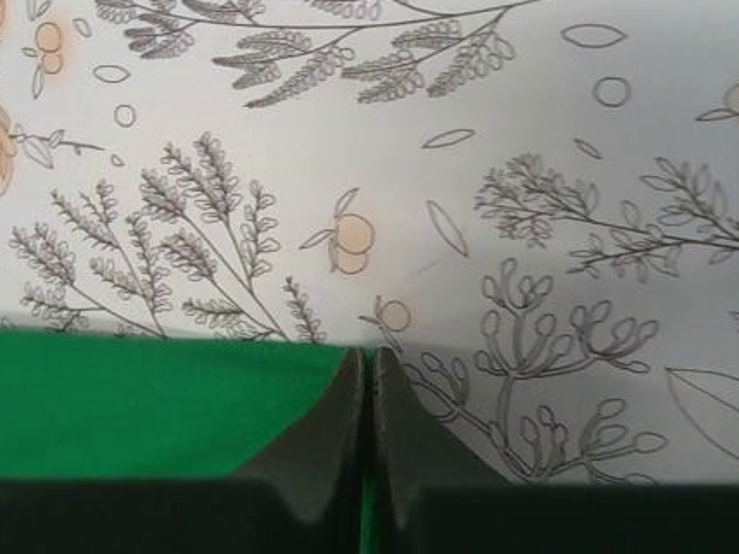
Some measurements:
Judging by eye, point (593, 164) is 13 centimetres from the camera.
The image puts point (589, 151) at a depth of 13 centimetres.
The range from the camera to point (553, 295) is 14 centimetres.
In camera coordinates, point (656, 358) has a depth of 13 centimetres.
